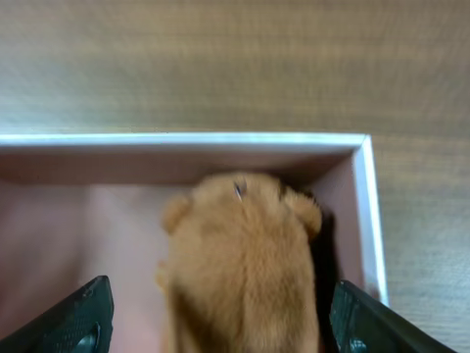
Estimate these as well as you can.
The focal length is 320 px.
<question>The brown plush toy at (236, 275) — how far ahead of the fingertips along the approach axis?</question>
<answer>About 15 millimetres along the axis.</answer>
